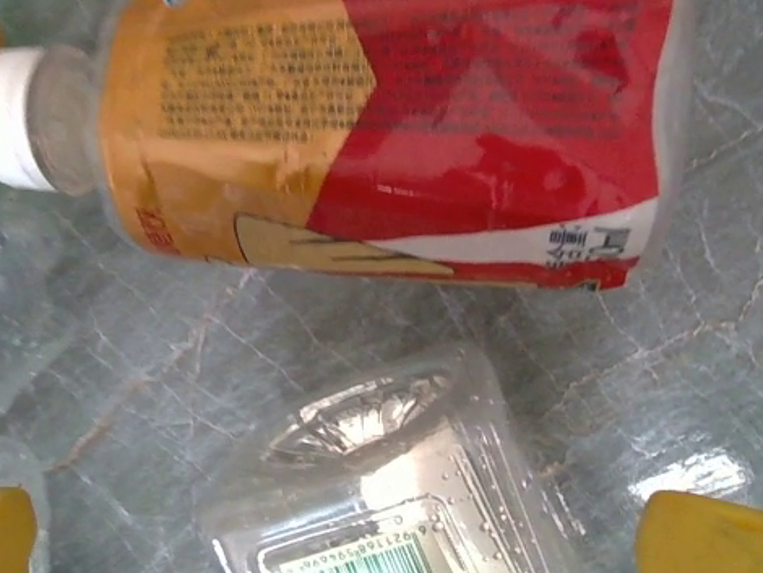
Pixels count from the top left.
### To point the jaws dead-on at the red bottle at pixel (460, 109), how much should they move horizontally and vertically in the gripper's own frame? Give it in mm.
Right by 17 millimeters, up by 55 millimeters.

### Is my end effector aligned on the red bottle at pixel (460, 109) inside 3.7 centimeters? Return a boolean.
False

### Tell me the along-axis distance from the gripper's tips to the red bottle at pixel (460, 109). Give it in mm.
Roughly 24 millimeters.

